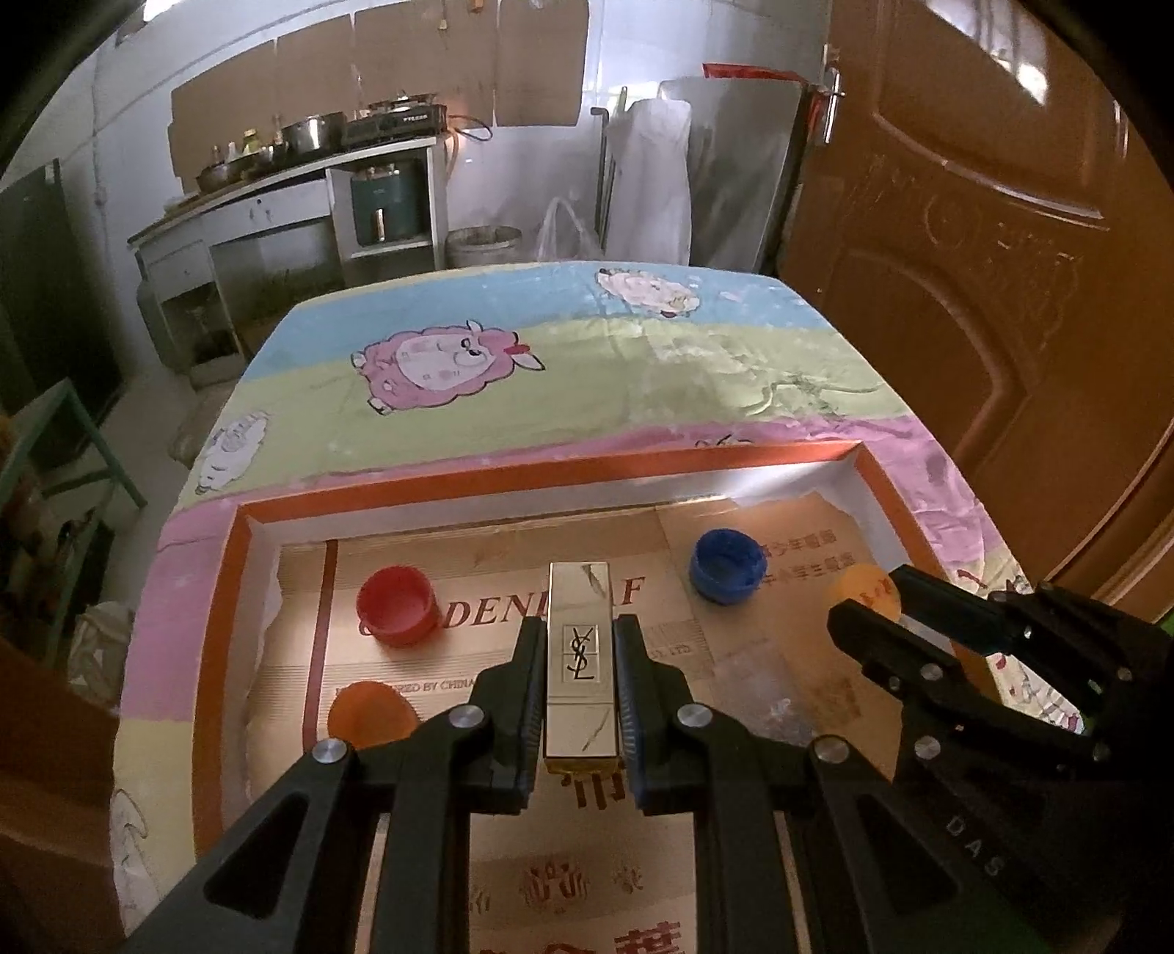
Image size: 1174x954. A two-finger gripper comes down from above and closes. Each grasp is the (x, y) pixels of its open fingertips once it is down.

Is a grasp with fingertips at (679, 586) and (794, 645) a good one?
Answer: No

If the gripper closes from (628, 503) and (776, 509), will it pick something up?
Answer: No

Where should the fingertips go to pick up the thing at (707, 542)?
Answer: [[668, 542], [777, 604]]

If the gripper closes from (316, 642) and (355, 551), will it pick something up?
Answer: No

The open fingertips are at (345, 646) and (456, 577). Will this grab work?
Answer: Yes

